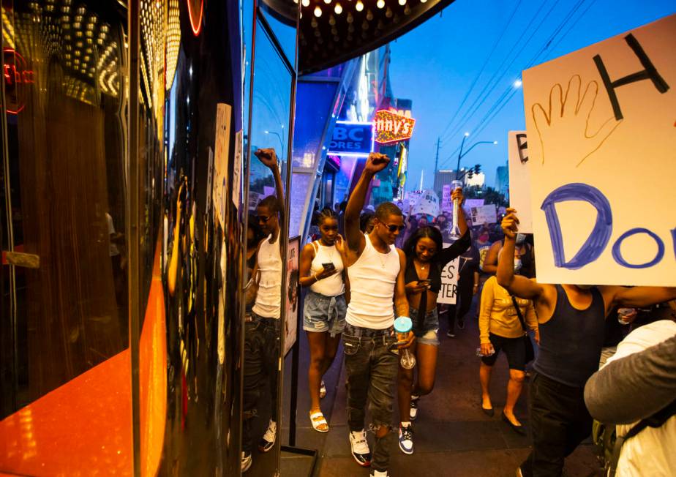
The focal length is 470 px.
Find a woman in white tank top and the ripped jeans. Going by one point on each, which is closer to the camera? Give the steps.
Woman in white tank top: at (323, 306), depth ~ 336.7 cm
Ripped jeans: at (372, 384), depth ~ 272.4 cm
Compare the depths: 272.4 < 336.7
Closer to the camera: ripped jeans
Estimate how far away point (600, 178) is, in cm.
146.4
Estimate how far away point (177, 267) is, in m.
0.899
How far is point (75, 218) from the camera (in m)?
1.068
